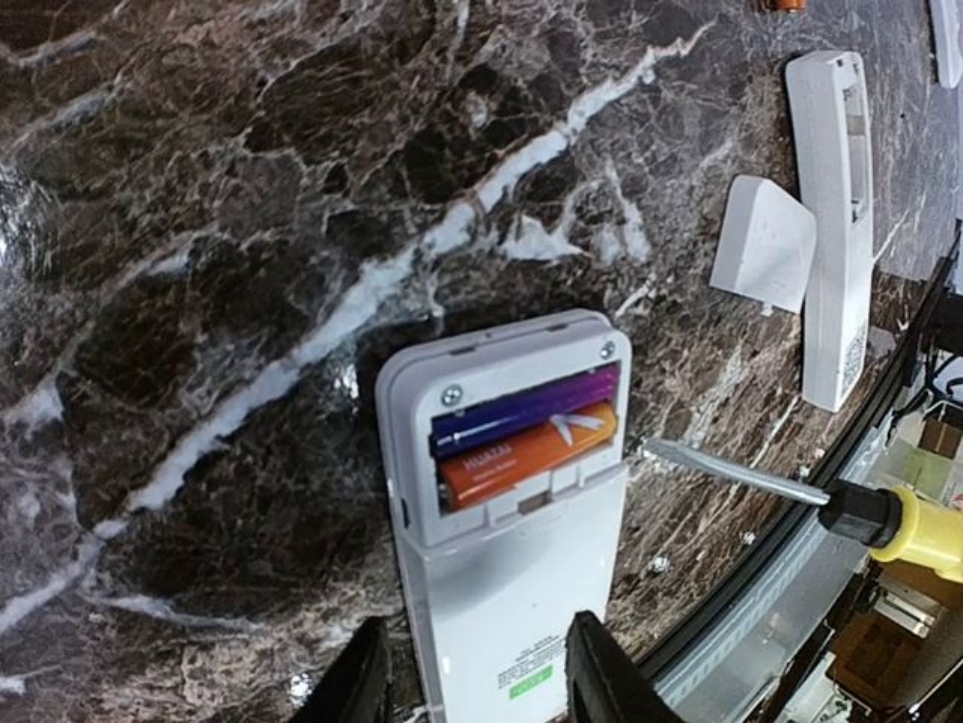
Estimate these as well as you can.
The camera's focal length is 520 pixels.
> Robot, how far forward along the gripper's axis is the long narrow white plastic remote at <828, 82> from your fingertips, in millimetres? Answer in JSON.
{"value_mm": 80}
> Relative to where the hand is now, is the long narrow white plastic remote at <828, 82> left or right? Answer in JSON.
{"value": "right"}
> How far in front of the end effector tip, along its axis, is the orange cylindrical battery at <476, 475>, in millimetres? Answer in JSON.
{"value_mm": 13}
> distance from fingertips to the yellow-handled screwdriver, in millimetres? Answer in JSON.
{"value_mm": 99}
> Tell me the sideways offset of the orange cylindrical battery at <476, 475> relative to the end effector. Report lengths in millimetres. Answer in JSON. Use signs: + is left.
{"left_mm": 1}
